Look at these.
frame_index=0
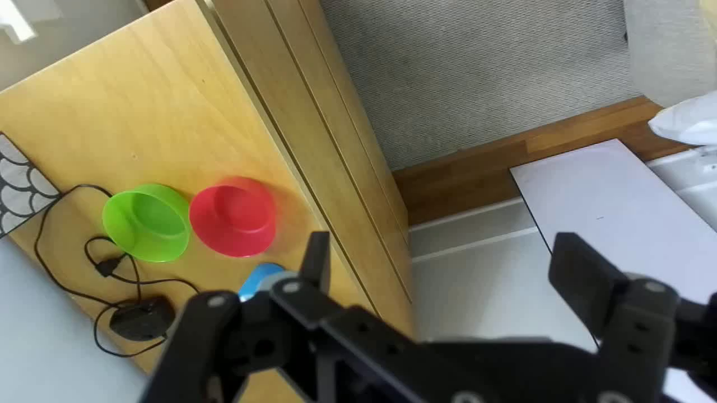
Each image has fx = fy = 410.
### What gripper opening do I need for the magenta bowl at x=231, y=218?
117 millimetres

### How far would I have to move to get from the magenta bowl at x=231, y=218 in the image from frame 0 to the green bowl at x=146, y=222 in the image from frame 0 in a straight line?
133 millimetres

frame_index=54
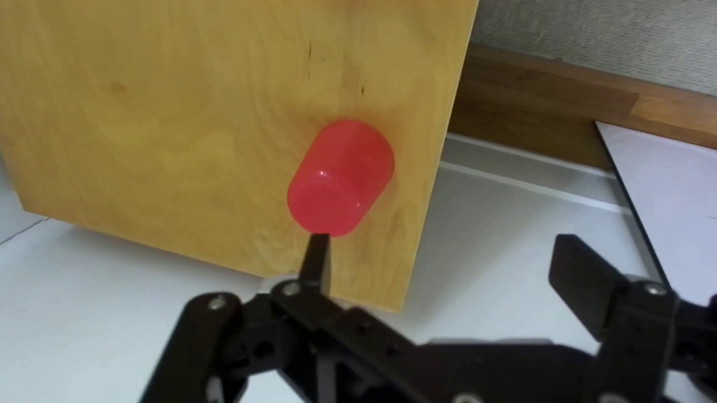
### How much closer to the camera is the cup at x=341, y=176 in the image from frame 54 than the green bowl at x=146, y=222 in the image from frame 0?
330 millimetres

